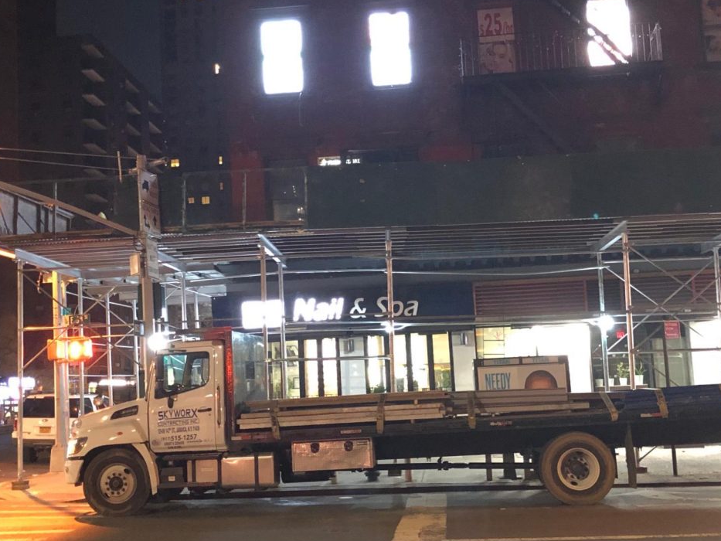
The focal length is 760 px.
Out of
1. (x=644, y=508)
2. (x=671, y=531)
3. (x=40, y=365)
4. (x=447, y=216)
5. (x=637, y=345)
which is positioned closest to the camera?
(x=671, y=531)

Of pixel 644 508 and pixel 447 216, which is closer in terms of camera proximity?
pixel 644 508

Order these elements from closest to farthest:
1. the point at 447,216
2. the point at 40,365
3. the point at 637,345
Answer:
the point at 447,216
the point at 637,345
the point at 40,365

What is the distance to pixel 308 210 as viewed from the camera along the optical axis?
14.5 meters

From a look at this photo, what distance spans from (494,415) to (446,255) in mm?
7285

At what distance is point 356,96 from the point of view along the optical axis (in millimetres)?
20936

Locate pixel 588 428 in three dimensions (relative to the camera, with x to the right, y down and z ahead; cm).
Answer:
(344, 239, 1140)

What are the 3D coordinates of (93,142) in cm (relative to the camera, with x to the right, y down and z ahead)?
(-2803, -1340, 7942)

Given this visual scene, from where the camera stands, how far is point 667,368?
1405 centimetres

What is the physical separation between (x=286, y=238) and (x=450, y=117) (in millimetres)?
7368

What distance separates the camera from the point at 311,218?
14486 millimetres

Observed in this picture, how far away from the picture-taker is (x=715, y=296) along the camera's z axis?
770 inches

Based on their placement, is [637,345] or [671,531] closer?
[671,531]

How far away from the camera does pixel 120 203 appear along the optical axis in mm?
14487

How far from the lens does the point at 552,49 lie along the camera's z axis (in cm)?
2048

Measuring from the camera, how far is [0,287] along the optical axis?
66598mm

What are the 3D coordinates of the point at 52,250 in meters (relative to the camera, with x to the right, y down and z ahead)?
(-6.23, -0.41, 15.28)

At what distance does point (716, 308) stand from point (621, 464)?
3.72m

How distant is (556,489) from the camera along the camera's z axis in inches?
436

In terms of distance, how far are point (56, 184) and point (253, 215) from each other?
409 cm

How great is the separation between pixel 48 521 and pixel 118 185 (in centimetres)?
638

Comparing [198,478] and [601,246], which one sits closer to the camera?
[198,478]

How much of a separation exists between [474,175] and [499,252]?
152 inches
